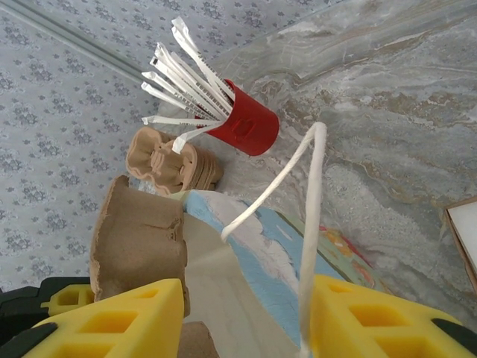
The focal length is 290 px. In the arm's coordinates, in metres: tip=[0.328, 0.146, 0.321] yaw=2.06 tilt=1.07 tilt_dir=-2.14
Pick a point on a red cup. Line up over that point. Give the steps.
Red cup: pixel (250, 127)
Going straight down, the gripper lands at: (439, 302)
Offset right in the image ≈ -0.182 m
Offset up in the image ≈ 0.265 m
Image right, in the arm's axes = (cos(yaw), sin(yaw)) = (cos(2.06), sin(2.06)) = (-0.470, 0.883)
Image up, in the arm's axes = (-sin(yaw), cos(yaw)) = (-0.883, -0.470)
Move = offset right × image right + offset up × image up = -0.182 × (-0.470, 0.883) + 0.265 × (-0.883, -0.470) = (-0.148, -0.285) m
Target = tip + move = (0.328, 0.146) + (-0.148, -0.285) = (0.180, -0.139) m
Distance to move = √((-0.148)² + (-0.285)²) = 0.321 m
Lined up to begin with (within 0.02 m)? 0.321 ≥ 0.02, so no
